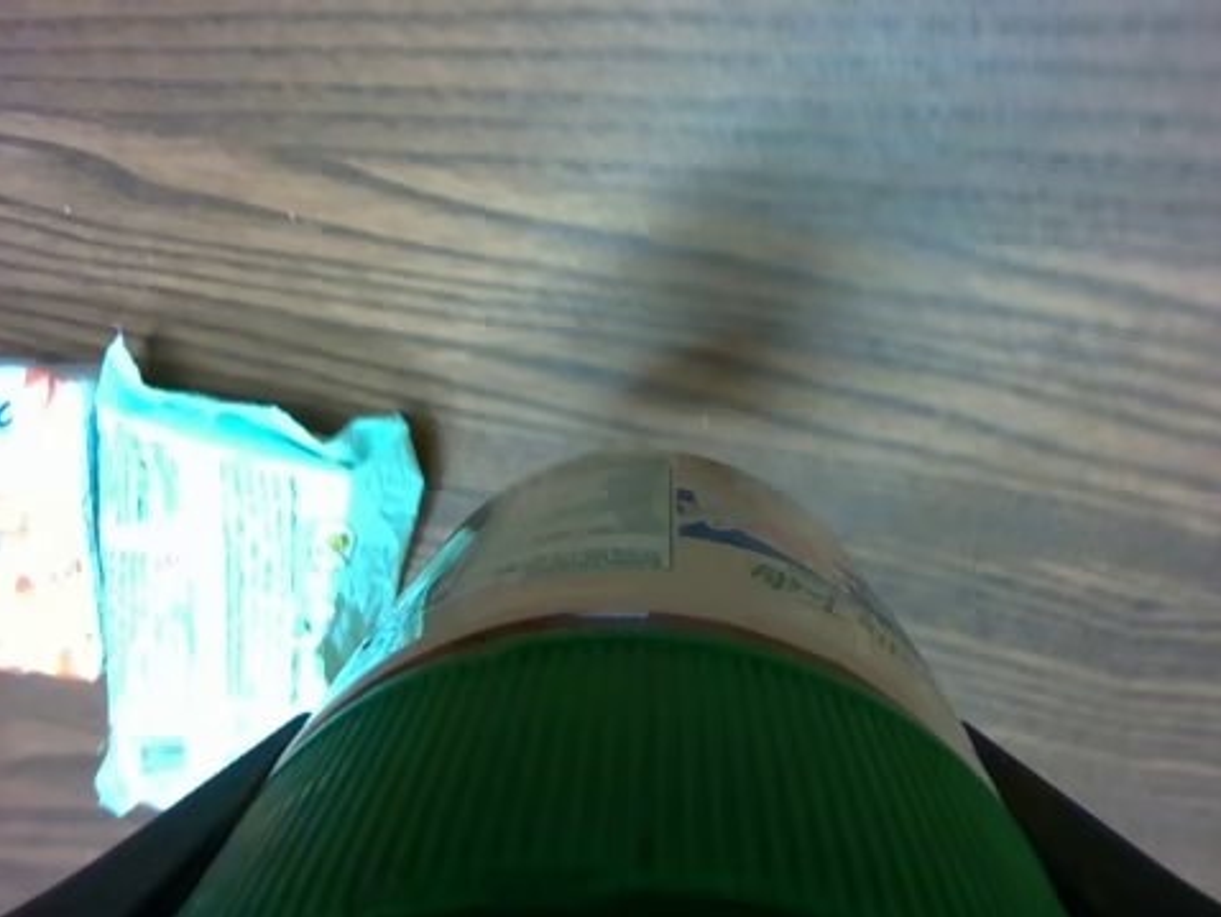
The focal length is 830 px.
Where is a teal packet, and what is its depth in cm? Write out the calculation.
Location: (254, 512)
Opposite edges: (103, 577), (397, 577)
Size in pixels = 397 − 103 = 294 px
True size ≈ 6.8 cm
Distance = focal length × true size / size in pixels = 830 × 6.8 / 294 = 19.2 cm
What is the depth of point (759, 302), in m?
0.184
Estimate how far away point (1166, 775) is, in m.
0.196
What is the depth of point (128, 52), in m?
0.189
